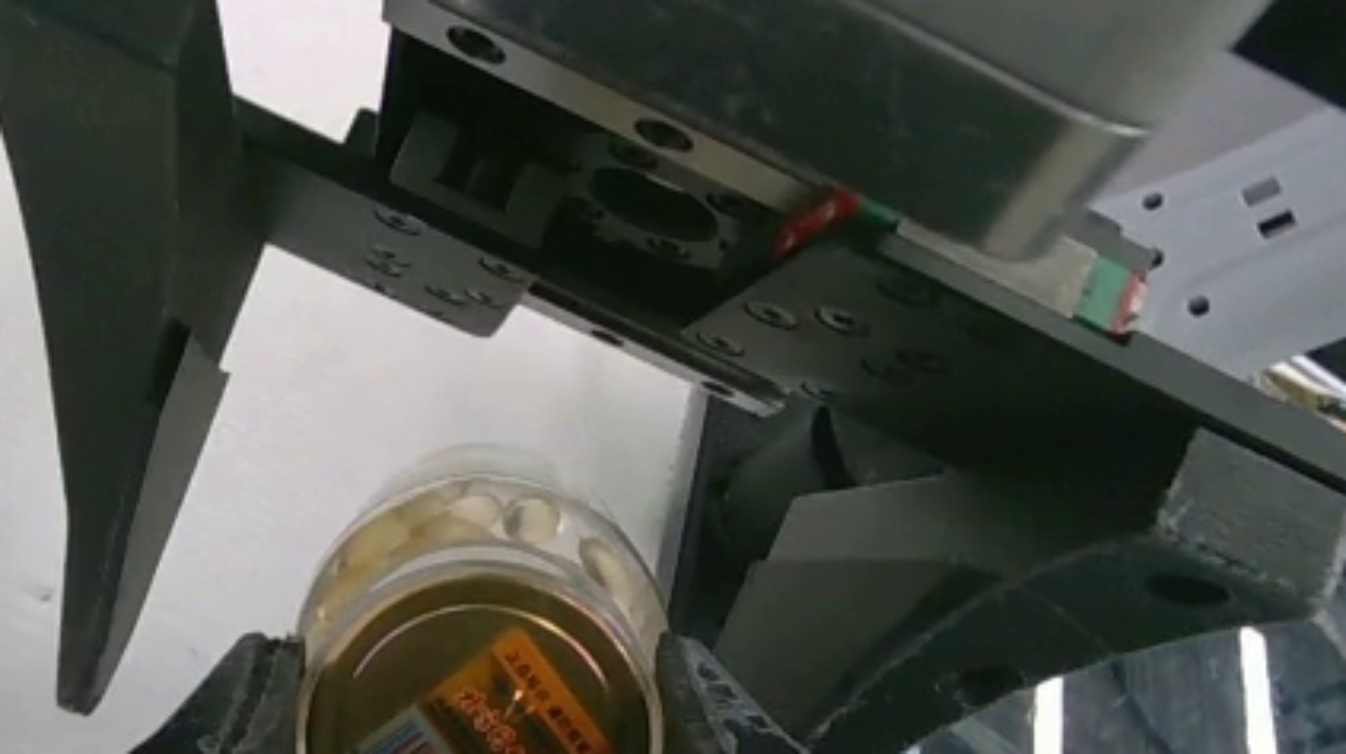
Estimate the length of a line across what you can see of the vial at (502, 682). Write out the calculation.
Physical span ≈ 3.7 cm
Opposite edges: (307, 682), (653, 682)
Span in pixels = 653 - 307 = 346 px
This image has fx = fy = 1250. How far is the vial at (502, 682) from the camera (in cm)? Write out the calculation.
Distance from the camera = focal length × physical span / span in pixels = 1250 × 3.7 / 346 = 13.4 cm
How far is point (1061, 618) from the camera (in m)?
0.139
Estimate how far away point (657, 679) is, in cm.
13.8
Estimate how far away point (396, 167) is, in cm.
15.8
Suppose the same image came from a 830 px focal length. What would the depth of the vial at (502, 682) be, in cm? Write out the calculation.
Distance from the camera = focal length × physical span / span in pixels = 830 × 3.7 / 346 = 8.9 cm
